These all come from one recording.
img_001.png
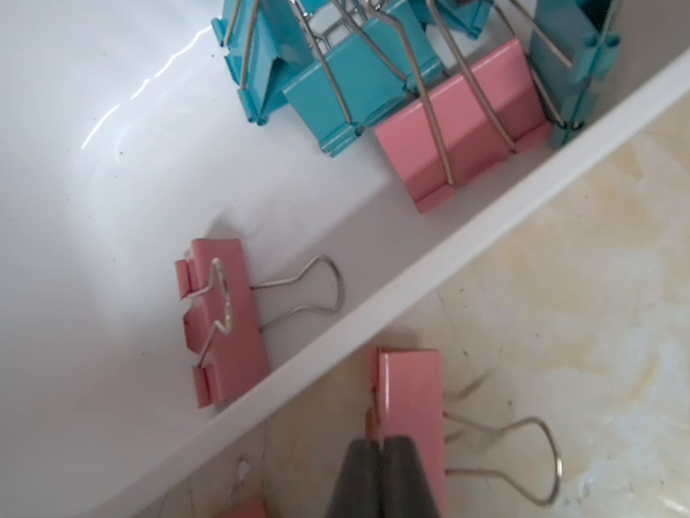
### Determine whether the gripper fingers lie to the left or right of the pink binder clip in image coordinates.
right

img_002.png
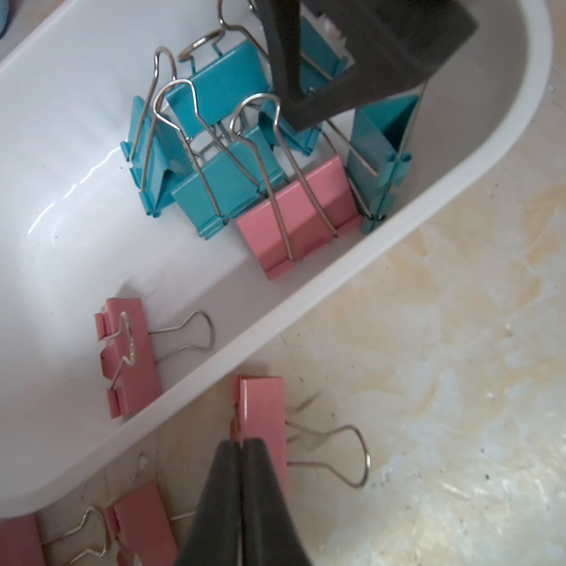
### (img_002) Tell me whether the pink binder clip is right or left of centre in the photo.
left

